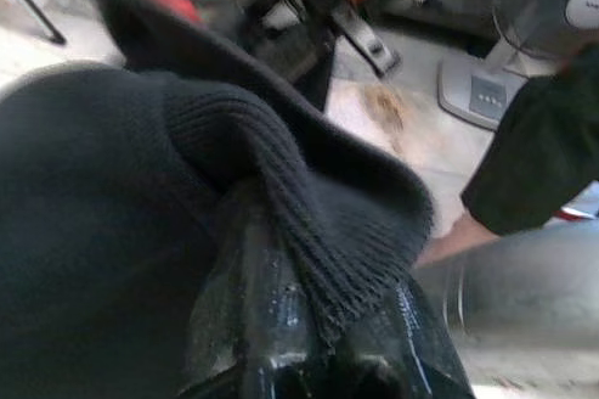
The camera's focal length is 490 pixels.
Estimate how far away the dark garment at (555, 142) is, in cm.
65.2
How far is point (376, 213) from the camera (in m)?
0.072
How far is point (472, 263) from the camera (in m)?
0.334
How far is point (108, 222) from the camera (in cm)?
10.6
